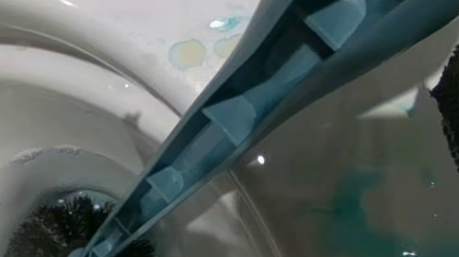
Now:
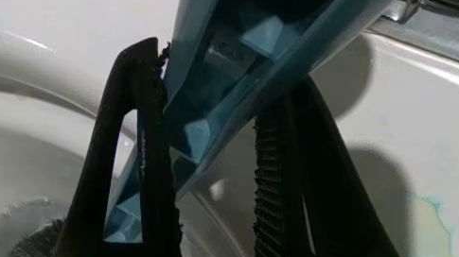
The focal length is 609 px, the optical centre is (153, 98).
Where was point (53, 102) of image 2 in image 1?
[56, 50]
